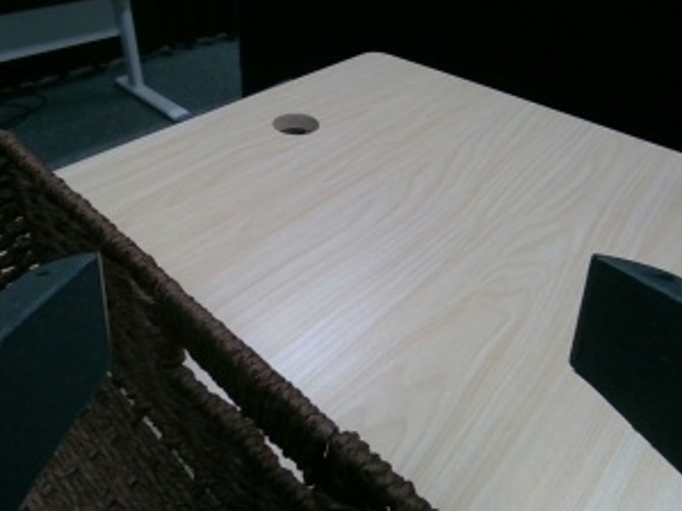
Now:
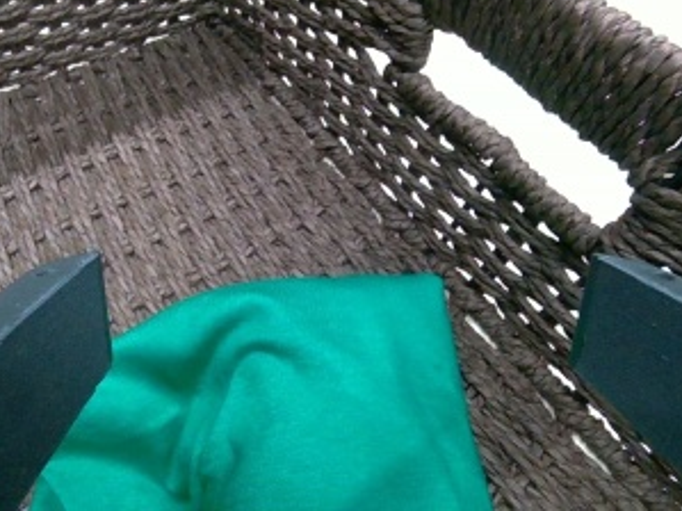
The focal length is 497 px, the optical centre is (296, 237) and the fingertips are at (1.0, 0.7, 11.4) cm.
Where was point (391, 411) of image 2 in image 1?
out of view
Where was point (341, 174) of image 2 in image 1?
[157, 433]
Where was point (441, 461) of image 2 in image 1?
out of view
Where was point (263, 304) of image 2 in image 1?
out of view
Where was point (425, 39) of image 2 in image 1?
[172, 349]
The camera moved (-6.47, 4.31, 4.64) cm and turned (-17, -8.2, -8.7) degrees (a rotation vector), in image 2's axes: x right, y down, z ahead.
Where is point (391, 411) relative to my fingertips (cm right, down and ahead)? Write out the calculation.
Match in image 1: out of view, so can't triangulate
Estimated depth ≈ 12.9 cm
Right of the camera = (x − centre x) × depth / focal length = (391 − 296) × 12.9 / 497 = 2.5 cm
Down from the camera = (y − centre y) × depth / focal length = (411 − 237) × 12.9 / 497 = 4.5 cm
Offset = (right, down, depth) − fingertips = (2.5, 4.5, 12.9) − (1.0, 0.7, 11.4) = (1.5, 3.8, 1.5) cm
If I closed now, would that point be between the fingertips? no
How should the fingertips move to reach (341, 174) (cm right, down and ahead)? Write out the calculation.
Match in image 1: (157, 433)
Lens distortion: small
Corrected for the turn = (157, 433) rotated by (17, 8.2, 8.7) degrees = (223, 258)
Parallax in x = 223 − 341 = -118 px
Pixels from centre = 223 − 296 = -73 px
Depth = (focal length × move right − pixels from centre × move ahead) / parallax = (497 × (-6.47) − (-73) × 4.64) / (-118) = (-3215.59 − (-338.72)) / (-118) = -2876.87 / (-118) = 24.4 cm
Right of the camera = (x − centre x) × depth / focal length = (341 − 296) × 24.4 / 497 = 2.2 cm
Down from the camera = (y − centre y) × depth / focal length = (174 − 237) × 24.4 / 497 = -3.1 cm
Offset = (right, down, depth) − fingertips = (2.2, -3.1, 24.4) − (1.0, 0.7, 11.4) = (1.2, -3.8, 13.0) cm
If I closed now, would that point be between the fingertips? no
